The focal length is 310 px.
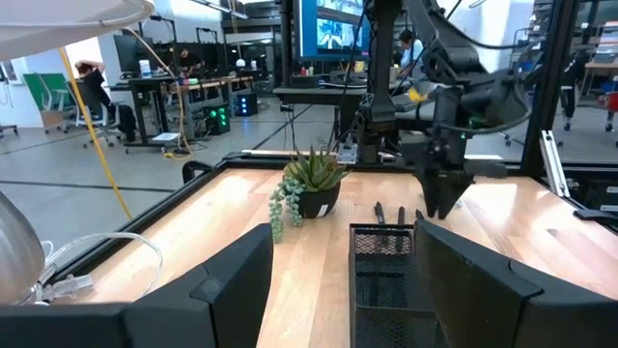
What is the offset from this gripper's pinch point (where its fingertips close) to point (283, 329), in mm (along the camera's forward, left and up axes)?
(202, 38, -133)

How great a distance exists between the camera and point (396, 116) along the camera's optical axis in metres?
0.701

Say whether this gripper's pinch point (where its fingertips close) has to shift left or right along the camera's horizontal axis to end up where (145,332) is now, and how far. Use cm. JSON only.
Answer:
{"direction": "left", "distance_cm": 3.2}

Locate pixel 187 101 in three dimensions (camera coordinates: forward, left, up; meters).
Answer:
(4.519, 1.796, 1.089)

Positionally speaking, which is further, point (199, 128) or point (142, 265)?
point (199, 128)

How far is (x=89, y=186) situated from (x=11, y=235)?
11.662 feet

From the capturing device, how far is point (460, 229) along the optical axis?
19.21 inches

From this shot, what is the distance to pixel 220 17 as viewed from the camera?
16.836ft

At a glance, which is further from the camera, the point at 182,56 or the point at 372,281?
the point at 182,56

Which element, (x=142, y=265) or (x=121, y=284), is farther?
(x=142, y=265)

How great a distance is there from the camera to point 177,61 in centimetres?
437.2

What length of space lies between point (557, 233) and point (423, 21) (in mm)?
394

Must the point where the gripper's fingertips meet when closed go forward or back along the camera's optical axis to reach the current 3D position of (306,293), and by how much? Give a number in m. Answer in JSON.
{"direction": "forward", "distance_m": 0.251}

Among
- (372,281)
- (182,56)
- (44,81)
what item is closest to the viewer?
(372,281)

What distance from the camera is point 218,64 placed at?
502.1cm

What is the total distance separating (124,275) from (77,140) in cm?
582.3

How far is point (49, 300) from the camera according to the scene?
339 mm

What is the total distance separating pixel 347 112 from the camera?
1.165 m

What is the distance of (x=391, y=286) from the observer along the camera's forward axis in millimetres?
364

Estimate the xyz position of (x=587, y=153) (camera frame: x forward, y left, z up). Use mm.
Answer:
(3202, -2859, 247)

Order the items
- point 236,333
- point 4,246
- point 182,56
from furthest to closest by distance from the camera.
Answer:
point 182,56 → point 4,246 → point 236,333

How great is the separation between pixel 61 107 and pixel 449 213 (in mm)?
6687

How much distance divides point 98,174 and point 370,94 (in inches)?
147.45

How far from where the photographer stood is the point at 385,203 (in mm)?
584

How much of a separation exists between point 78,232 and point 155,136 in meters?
2.391

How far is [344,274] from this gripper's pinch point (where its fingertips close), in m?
0.302

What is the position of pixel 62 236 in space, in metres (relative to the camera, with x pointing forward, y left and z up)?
(2.207, 1.781, -0.423)
